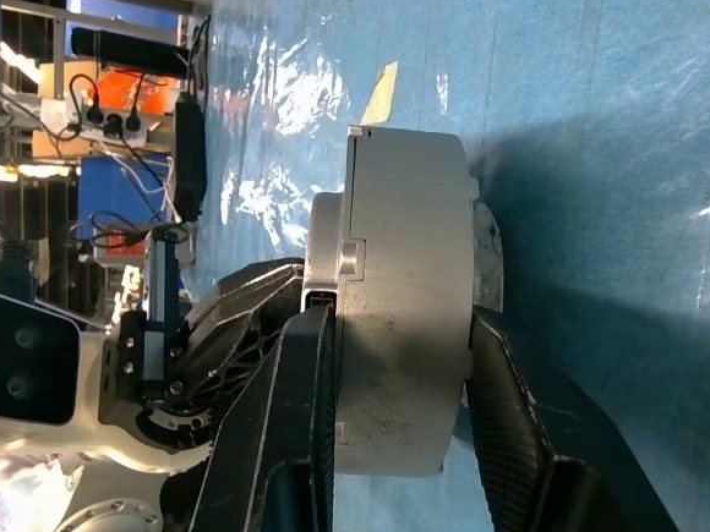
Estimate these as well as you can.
Between the housing at <402, 319> and point <539, 151>, which is further from where the shot was taken? -> point <539, 151>
Between point <454, 152> and point <473, 76>, which is further from where the shot was taken? -> point <473, 76>
Between point <542, 301> and point <416, 248>, which is further from where the shot was taken? -> point <542, 301>
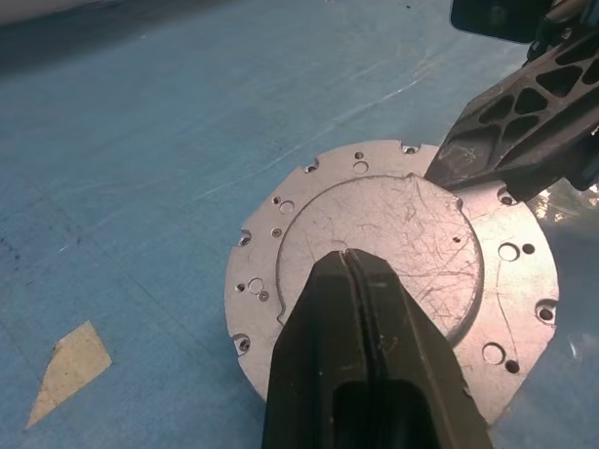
Between the cream tape scrap at <72, 365> and point <500, 370>, which is further from where the shot was taken? -> the cream tape scrap at <72, 365>
Between point <161, 58> and point <234, 440>, which is further from where the shot was taken? -> point <161, 58>
Between point <378, 77> and point <530, 134>, which is further from where the shot was taken? -> point <378, 77>
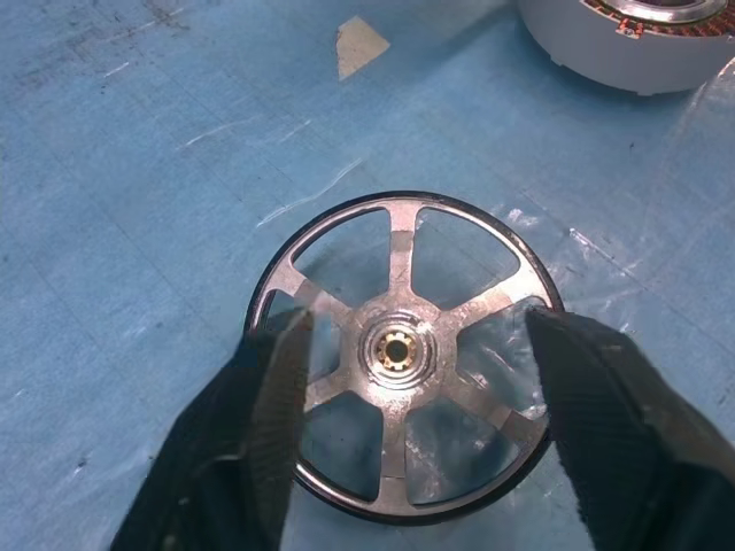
Between the blue sheet at <448, 260> and point <540, 271>, which is further from where the shot was taken? -> the blue sheet at <448, 260>
Between point <533, 133> and the wheel at <373, 358>, which is further from where the shot was taken? -> point <533, 133>
Between point <540, 325> and the small white scrap at <358, 45>, which is further from where the shot was taken? -> the small white scrap at <358, 45>
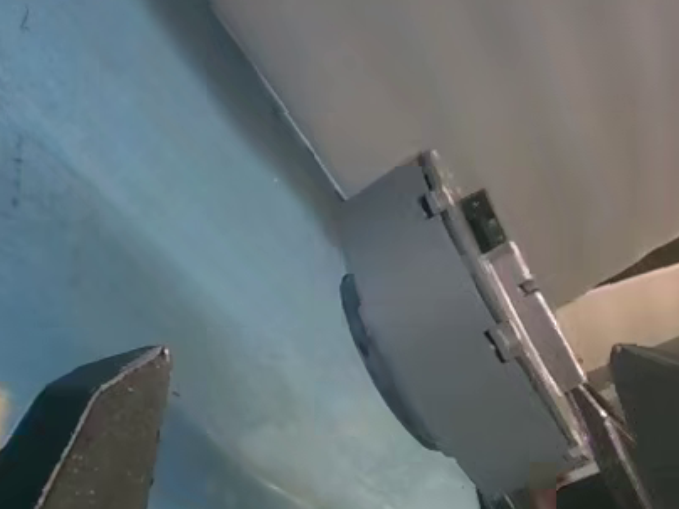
Between point <449, 27> and point <148, 210>, which is further from where the shot was taken? -> point <449, 27>
Between point <604, 74> and point <336, 446>, which is further from where the shot was taken? -> point <604, 74>
Between point <78, 177> and point <120, 383>, which is further from where the shot was taken? -> point <78, 177>
